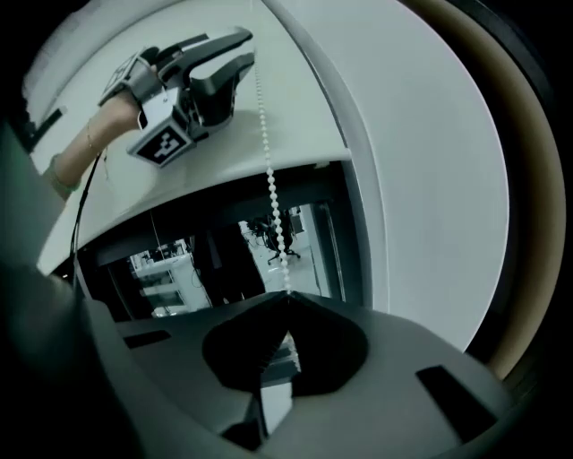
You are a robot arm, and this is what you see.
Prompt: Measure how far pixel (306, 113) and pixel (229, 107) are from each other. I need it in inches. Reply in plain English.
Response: Straight line: 6.1 in.

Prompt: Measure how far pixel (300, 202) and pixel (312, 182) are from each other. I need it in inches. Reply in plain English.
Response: Straight line: 2.0 in.

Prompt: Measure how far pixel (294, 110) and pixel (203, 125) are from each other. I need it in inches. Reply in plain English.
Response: Straight line: 6.7 in.

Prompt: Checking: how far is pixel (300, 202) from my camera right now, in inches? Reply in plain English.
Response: Estimated at 11.2 in.

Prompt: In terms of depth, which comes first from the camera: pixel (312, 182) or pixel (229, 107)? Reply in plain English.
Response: Pixel (229, 107) is closer to the camera.

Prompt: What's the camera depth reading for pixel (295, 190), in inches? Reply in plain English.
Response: Around 11.0 in.

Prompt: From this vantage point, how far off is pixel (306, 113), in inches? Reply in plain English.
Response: About 8.4 in.

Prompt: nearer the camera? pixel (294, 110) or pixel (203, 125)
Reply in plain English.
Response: Pixel (203, 125), it seems.

